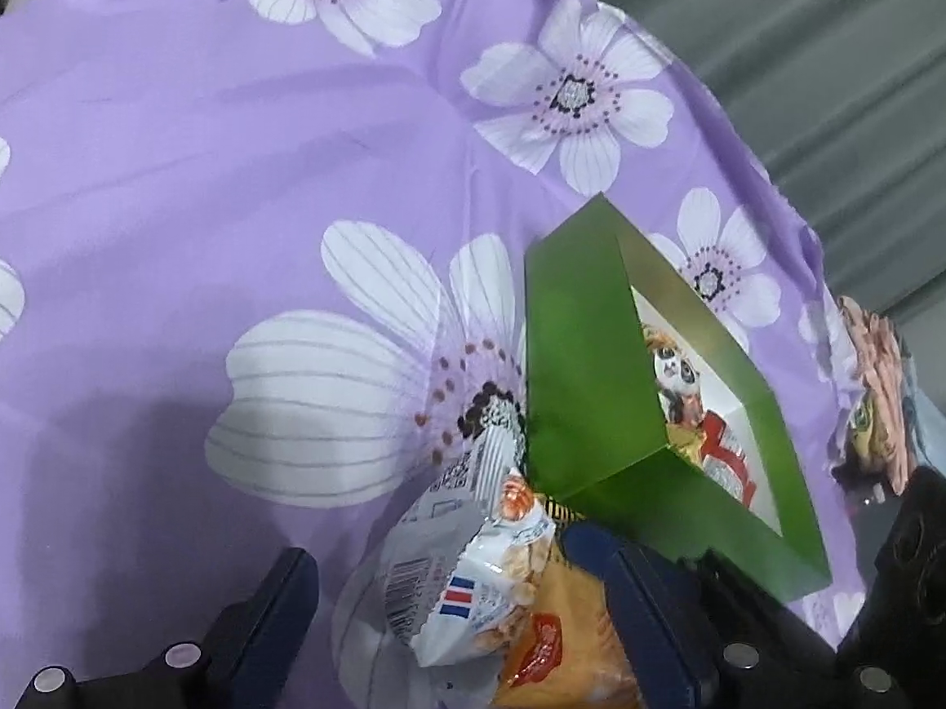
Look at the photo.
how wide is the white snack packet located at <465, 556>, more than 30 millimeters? yes
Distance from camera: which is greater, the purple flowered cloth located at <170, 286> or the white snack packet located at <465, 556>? Probably the purple flowered cloth.
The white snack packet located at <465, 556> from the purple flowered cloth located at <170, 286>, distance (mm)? Around 123 millimeters, point to point.
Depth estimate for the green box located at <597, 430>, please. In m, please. Close to 0.199 meters.
